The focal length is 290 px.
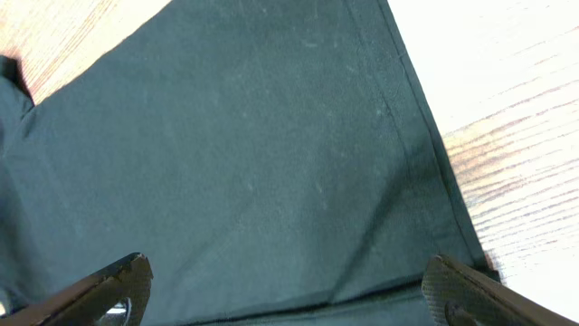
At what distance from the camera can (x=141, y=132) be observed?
0.920 ft

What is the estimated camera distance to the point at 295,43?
20.8 cm

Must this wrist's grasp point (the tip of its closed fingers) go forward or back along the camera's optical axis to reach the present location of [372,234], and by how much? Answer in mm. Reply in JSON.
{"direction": "forward", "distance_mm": 113}

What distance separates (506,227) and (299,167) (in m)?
0.14

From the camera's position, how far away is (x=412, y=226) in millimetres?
196

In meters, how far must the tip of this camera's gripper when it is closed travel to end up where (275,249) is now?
0.15

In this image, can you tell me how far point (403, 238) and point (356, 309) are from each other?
6.9 centimetres

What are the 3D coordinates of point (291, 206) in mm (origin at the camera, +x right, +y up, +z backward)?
(4, -35, -230)

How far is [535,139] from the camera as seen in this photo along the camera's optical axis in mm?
164

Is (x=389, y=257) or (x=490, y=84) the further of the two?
(x=389, y=257)

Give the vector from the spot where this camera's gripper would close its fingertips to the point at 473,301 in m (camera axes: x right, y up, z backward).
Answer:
(0.046, 0.000, 0.023)

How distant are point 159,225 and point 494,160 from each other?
282 millimetres

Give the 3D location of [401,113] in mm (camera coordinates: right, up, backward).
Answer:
(74, 31, -189)

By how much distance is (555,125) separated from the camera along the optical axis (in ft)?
0.52

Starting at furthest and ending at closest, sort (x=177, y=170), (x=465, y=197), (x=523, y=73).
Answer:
(x=177, y=170), (x=465, y=197), (x=523, y=73)

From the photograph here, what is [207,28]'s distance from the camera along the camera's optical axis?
23.4cm

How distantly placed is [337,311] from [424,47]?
19.9cm

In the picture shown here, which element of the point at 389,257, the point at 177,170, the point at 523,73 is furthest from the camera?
the point at 177,170

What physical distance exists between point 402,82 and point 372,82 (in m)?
0.02

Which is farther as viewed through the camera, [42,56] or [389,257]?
[42,56]

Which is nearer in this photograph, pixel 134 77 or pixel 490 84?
pixel 490 84

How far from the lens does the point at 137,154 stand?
28.7 cm

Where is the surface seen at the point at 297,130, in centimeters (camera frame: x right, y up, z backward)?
(0.8, 2.3, -21.8)

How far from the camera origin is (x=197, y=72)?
245mm

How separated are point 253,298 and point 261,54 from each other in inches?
8.05

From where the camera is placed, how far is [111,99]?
289 mm

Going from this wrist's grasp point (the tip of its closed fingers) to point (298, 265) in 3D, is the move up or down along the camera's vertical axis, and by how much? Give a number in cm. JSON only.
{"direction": "down", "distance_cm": 4.8}
